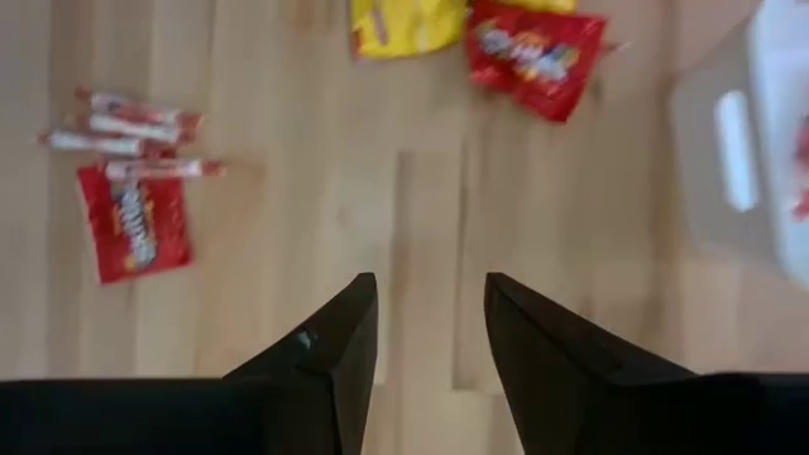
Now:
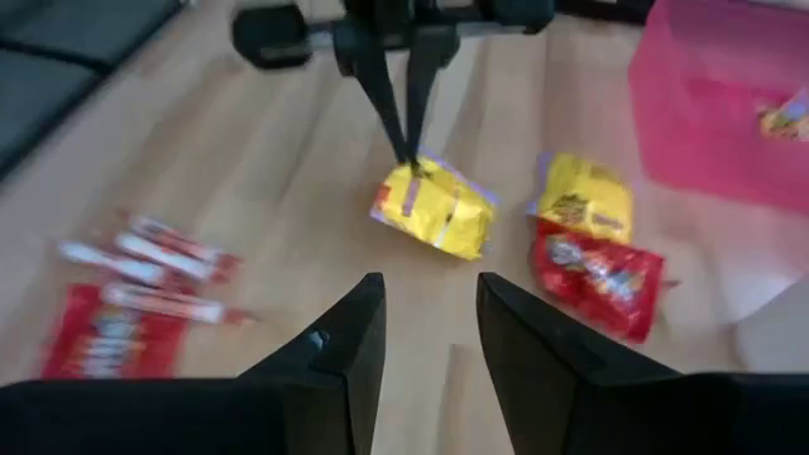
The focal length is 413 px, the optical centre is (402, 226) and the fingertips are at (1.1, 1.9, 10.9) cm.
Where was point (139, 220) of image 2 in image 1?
[99, 99]
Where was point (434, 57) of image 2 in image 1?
out of view
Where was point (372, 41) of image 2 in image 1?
out of view
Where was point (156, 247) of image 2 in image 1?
[124, 122]
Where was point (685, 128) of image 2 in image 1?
out of view
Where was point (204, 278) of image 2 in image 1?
[175, 140]
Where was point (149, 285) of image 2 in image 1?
[135, 156]
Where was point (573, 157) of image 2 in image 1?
out of view
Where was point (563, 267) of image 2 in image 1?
[494, 57]
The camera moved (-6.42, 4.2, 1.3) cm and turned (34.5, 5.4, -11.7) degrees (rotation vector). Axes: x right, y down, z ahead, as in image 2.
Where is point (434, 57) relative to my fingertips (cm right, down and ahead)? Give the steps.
In image 1: out of view, so can't triangulate
Depth by eye ~ 24.2 cm
Right of the camera = (x - centre x) * depth / focal length = (434 - 402) * 24.2 / 413 = 1.9 cm
Down from the camera = (y - centre y) * depth / focal length = (57 - 226) * 24.2 / 413 = -9.9 cm
Offset = (right, down, depth) - fingertips = (1.9, -9.9, 24.2) - (1.1, 1.9, 10.9) = (0.8, -11.8, 13.3) cm
Would the fingertips close on that exact spot? no
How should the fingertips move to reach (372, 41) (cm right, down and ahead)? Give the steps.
In image 1: out of view, so can't triangulate
Depth by eye ~ 23.5 cm
Right of the camera = (x - centre x) * depth / focal length = (372 - 402) * 23.5 / 413 = -1.7 cm
Down from the camera = (y - centre y) * depth / focal length = (41 - 226) * 23.5 / 413 = -10.5 cm
Offset = (right, down, depth) - fingertips = (-1.7, -10.5, 23.5) - (1.1, 1.9, 10.9) = (-2.8, -12.4, 12.6) cm
Would the fingertips close on that exact spot? no
